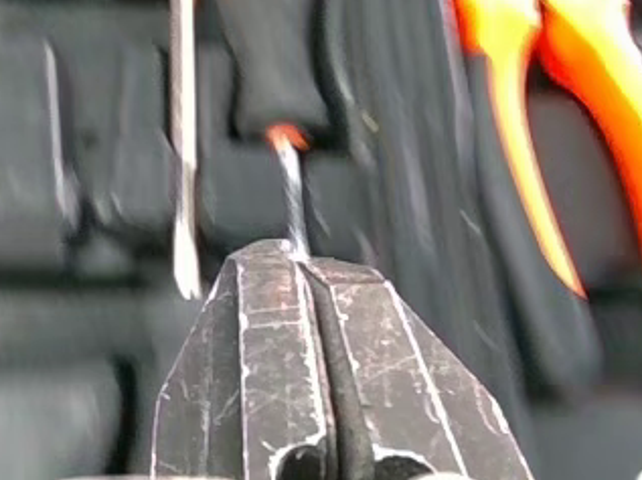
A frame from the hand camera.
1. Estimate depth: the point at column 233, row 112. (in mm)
168 mm
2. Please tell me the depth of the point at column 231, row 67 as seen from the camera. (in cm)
17.3 cm
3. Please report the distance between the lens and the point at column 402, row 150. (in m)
0.164 m
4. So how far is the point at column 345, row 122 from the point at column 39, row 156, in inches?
2.5 in
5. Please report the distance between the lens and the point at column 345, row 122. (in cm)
17.2 cm
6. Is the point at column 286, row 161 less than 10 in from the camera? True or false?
true
